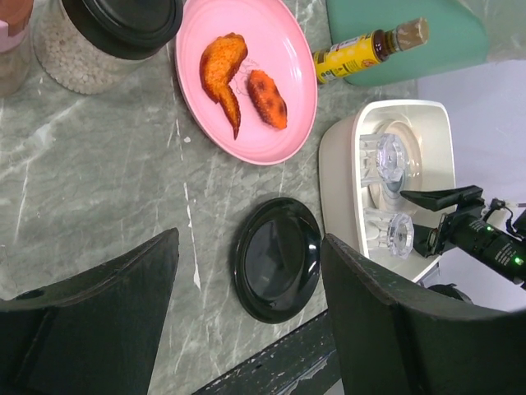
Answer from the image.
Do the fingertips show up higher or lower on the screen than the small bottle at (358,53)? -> lower
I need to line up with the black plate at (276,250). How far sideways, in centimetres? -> right by 2.2 centimetres
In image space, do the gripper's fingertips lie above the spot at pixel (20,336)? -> yes
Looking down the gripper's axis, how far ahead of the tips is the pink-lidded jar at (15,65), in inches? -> 3.9 inches
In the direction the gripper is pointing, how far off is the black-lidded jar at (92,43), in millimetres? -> 102 millimetres
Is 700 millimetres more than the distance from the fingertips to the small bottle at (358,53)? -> yes
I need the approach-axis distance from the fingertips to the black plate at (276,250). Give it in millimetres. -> 122 millimetres
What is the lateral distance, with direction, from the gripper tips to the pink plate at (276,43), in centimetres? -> right by 2.0 centimetres
